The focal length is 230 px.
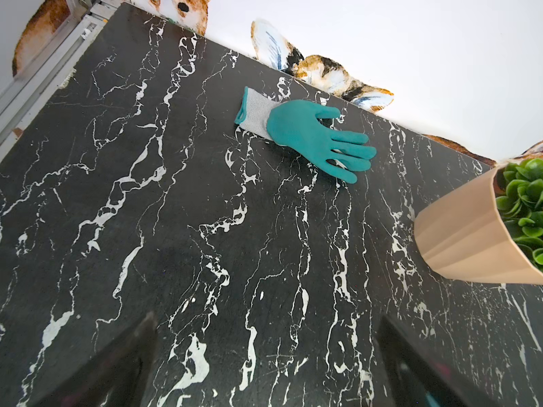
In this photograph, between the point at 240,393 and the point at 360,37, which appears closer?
the point at 240,393

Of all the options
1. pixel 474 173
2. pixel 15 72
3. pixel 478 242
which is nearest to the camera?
pixel 478 242

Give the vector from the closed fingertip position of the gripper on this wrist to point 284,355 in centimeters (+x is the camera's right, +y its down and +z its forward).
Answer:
(1.4, 10.4, 15.2)

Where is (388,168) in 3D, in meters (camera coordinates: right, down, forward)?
(0.206, -0.059, 0.402)

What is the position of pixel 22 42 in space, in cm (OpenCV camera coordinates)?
(-32.9, -20.0, 29.4)

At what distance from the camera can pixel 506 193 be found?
0.27 m

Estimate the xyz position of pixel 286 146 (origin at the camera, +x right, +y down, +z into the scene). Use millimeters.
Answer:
(22, -82, 346)

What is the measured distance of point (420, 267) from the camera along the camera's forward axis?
34.8cm

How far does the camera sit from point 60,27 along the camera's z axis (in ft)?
1.09

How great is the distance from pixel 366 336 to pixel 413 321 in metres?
0.08

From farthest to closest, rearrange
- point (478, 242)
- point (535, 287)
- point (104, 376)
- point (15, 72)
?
point (535, 287), point (15, 72), point (478, 242), point (104, 376)

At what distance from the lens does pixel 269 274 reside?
0.892 ft

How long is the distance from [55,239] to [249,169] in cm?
21.5

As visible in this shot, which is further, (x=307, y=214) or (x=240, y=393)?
(x=307, y=214)

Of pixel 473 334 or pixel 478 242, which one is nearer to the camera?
pixel 478 242

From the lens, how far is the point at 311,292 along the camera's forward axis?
280 millimetres

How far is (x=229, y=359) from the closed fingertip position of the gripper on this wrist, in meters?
0.17

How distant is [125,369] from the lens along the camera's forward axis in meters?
0.08

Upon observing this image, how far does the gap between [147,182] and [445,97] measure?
0.53 m

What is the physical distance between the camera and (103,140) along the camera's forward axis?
26.4cm

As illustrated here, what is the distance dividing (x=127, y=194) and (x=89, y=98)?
5.09 inches

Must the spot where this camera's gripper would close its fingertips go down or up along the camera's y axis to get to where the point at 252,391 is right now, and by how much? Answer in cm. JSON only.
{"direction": "down", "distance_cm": 12.6}

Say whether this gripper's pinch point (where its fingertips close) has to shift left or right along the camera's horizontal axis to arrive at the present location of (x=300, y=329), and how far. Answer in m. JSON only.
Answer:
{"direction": "right", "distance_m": 0.034}

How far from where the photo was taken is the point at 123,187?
9.99 inches

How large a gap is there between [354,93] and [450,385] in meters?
0.48

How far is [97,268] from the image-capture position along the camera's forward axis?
22.2cm

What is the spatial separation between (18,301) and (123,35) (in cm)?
33.1
